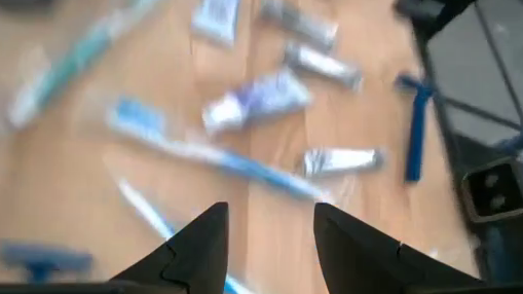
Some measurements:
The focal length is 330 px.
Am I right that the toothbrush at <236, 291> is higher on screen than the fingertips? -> No.
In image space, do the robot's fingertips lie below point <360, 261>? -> No.
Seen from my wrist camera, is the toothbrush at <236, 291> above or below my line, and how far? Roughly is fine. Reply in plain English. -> For the arm to point straight at the toothbrush at <236, 291>, its up/down shift in the gripper's own frame is 77 mm down.
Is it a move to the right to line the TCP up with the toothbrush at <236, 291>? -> No.
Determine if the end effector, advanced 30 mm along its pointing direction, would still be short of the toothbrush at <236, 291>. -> Yes.
